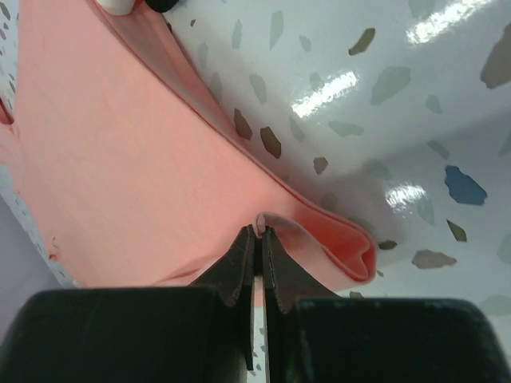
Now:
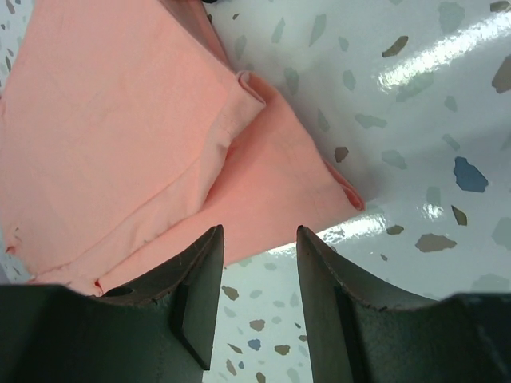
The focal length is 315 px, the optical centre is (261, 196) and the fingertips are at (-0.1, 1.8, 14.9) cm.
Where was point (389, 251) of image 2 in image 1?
[383, 267]
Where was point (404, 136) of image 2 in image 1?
[385, 144]
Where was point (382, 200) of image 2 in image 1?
[370, 214]
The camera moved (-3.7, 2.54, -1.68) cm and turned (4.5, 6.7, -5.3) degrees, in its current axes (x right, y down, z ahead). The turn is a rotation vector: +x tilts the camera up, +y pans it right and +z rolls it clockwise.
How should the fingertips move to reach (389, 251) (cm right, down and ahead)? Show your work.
Match in image 1: (383, 267)
Lens distortion: small
With the camera's turn undone = (383, 267) rotated by (-4.5, -6.7, 5.3) degrees = (337, 300)
Disparity in x = 337 - 389 = -52 px
Pixels from centre = 337 - 261 = 76 px
Depth = (focal length * move right - pixels from centre * move ahead) / disparity = (315 * (-3.7) - 76 * (-1.68)) / (-52) = (-1165.5 - (-127.68)) / (-52) = -1037.82 / (-52) = 20.0 cm
Right of the camera = (x - centre x) * depth / focal length = (389 - 261) * 20.0 / 315 = 8.1 cm
Down from the camera = (y - centre y) * depth / focal length = (251 - 196) * 20.0 / 315 = 3.5 cm
From the fingertips = (right, down, depth) - fingertips = (8.1, 3.5, 20.0) - (-0.1, 1.8, 14.9) = (8.2, 1.7, 5.1) cm
Between the fingers? no
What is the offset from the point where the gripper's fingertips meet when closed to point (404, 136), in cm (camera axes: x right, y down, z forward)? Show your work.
Match in image 1: (385, 144)
Lens distortion: small
With the camera's turn undone = (385, 144) rotated by (-4.5, -6.7, 5.3) degrees = (346, 180)
Disparity in x = 346 - 404 = -58 px
Pixels from centre = 346 - 261 = 85 px
Depth = (focal length * move right - pixels from centre * move ahead) / disparity = (315 * (-3.7) - 85 * (-1.68)) / (-58) = (-1165.5 - (-142.8)) / (-58) = -1022.7 / (-58) = 17.6 cm
Right of the camera = (x - centre x) * depth / focal length = (404 - 261) * 17.6 / 315 = 8.0 cm
Down from the camera = (y - centre y) * depth / focal length = (136 - 196) * 17.6 / 315 = -3.4 cm
From the fingertips = (right, down, depth) - fingertips = (8.0, -3.4, 17.6) - (-0.1, 1.8, 14.9) = (8.1, -5.2, 2.7) cm
Between the fingers? no
